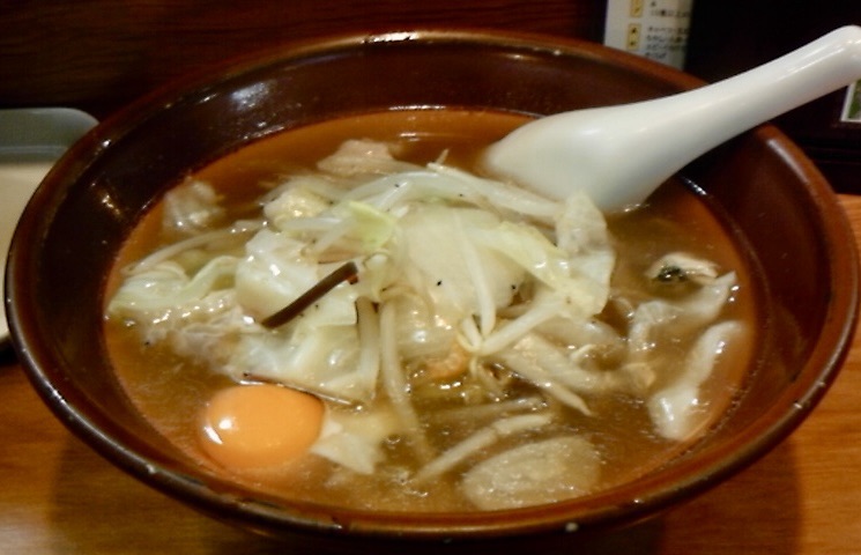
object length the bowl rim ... 0.220 m.
